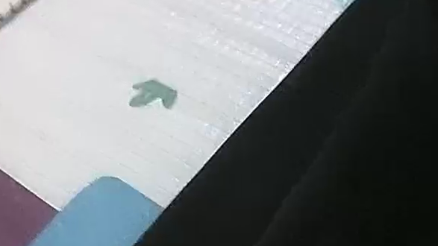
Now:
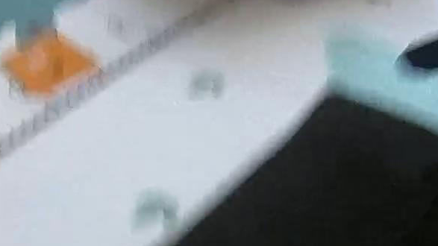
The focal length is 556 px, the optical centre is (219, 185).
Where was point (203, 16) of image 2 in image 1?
out of view
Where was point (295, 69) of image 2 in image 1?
out of view
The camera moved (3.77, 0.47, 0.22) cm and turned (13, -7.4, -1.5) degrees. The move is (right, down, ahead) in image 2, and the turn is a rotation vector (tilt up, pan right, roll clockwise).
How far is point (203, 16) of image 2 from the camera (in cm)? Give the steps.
In image 1: out of view, so can't triangulate
Depth by eye: about 44.7 cm
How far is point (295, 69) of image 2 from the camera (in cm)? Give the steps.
In image 1: out of view, so can't triangulate
Depth by eye: about 38.3 cm
